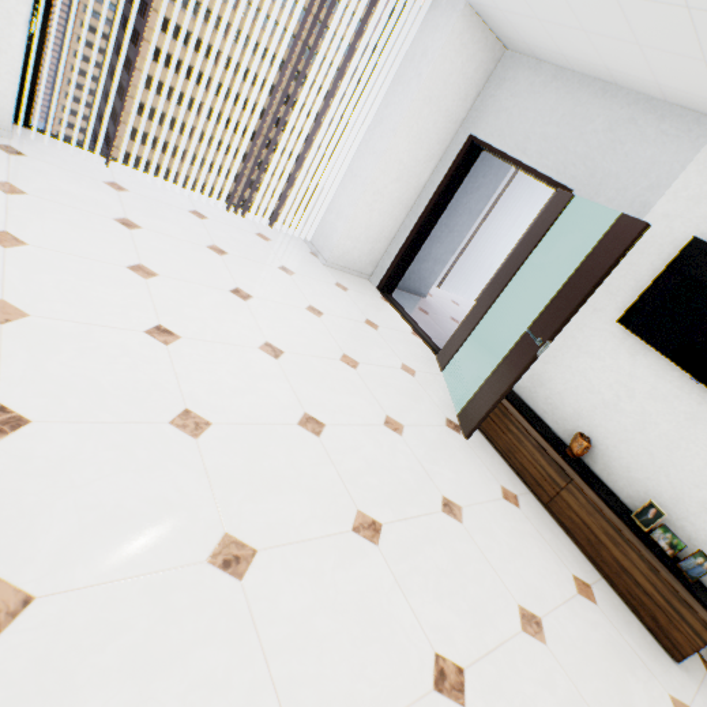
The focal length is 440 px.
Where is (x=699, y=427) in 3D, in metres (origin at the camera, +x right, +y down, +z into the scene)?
(2.54, 0.54, 3.01)

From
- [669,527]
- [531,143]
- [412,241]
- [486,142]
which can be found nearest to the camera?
[669,527]

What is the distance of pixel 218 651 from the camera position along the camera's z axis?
150 cm

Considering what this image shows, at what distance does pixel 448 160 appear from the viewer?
516cm

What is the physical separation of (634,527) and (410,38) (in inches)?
205

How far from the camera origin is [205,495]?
1.97 m

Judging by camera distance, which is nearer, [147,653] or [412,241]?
[147,653]

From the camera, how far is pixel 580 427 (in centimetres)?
364

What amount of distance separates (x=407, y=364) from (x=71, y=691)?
3446 millimetres

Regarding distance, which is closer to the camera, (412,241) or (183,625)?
(183,625)

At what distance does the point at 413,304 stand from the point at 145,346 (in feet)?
13.6

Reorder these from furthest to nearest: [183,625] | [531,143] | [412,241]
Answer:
[412,241]
[531,143]
[183,625]

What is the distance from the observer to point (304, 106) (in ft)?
227

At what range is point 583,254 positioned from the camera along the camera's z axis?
3.81m

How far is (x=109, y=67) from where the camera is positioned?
71547mm

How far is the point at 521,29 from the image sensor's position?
4.00 m

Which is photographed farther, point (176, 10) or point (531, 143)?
point (176, 10)

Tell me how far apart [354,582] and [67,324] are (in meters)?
1.98

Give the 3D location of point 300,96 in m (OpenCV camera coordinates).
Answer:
(-7.78, -39.09, 68.00)

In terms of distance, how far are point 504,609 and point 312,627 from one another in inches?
46.2

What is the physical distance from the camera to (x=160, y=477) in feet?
6.37

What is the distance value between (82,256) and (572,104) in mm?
4367

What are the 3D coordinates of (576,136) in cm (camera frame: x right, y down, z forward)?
(211, -203, 400)
